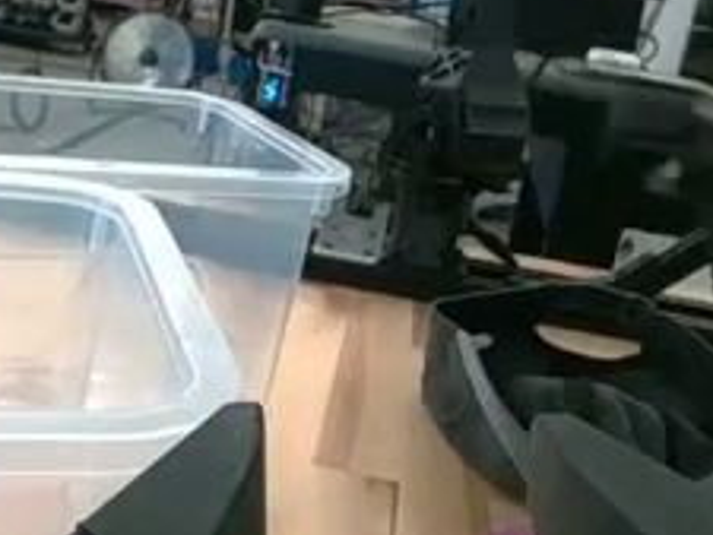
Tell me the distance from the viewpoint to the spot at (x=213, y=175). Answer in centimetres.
Around 41.8 cm
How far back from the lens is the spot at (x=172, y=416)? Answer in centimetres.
Around 20.3 cm
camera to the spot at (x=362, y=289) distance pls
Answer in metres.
Around 0.778 m
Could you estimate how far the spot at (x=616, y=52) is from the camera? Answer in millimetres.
Around 1239 mm
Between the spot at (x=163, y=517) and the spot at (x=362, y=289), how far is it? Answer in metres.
Around 0.701 m
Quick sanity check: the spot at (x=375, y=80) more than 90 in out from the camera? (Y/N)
N
